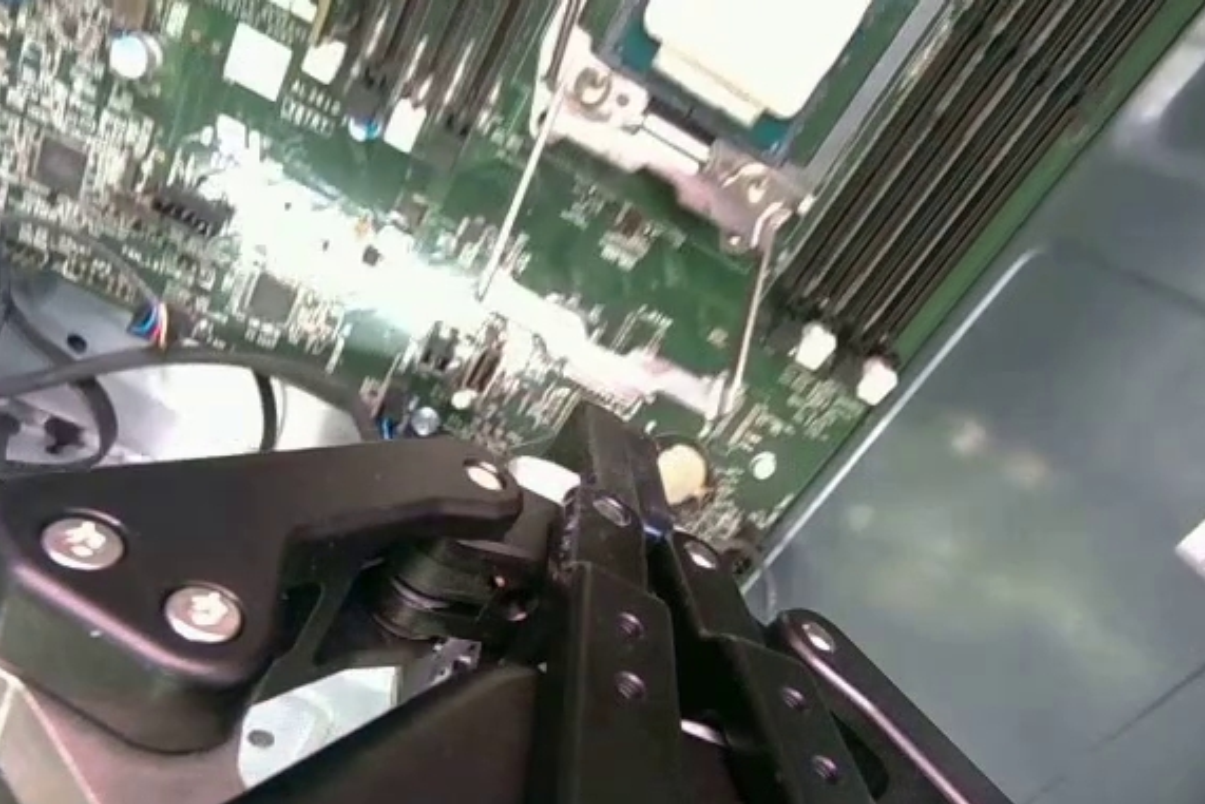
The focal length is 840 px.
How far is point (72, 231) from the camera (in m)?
0.22
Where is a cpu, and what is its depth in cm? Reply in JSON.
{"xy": [758, 45], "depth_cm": 18.8}
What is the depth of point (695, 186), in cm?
20.9
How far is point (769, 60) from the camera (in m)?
0.19
